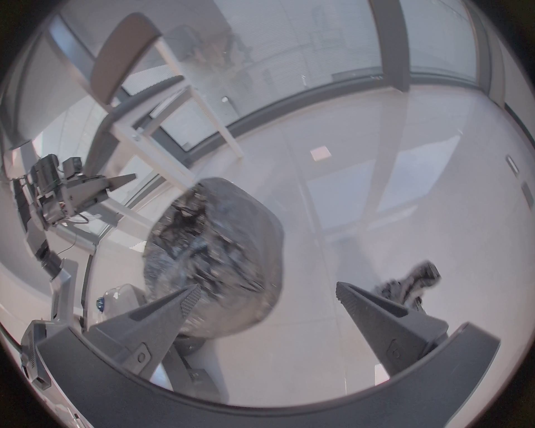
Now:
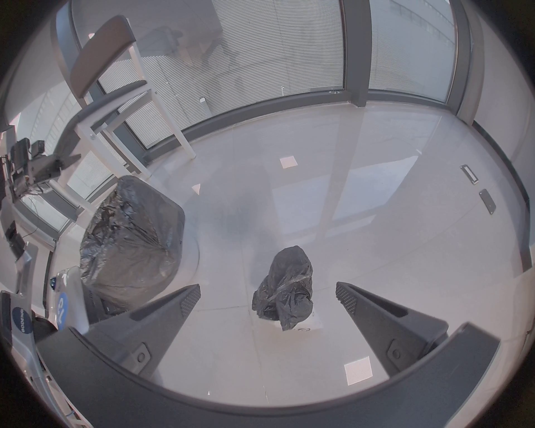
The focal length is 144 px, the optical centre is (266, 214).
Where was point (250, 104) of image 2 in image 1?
[292, 95]
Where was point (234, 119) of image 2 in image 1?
[277, 113]
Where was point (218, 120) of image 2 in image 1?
[261, 115]
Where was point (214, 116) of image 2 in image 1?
[254, 111]
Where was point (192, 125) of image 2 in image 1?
[231, 122]
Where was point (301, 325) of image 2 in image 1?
hidden
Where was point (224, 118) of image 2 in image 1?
[267, 112]
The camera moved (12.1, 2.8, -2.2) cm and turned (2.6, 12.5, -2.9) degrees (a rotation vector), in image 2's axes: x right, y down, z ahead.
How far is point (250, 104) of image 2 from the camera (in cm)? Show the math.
In image 1: (292, 95)
Lens distortion: too large to triangulate
Depth ≈ 72.4 cm
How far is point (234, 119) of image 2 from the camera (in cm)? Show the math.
In image 1: (277, 113)
Lens distortion: too large to triangulate
Depth ≈ 72.7 cm
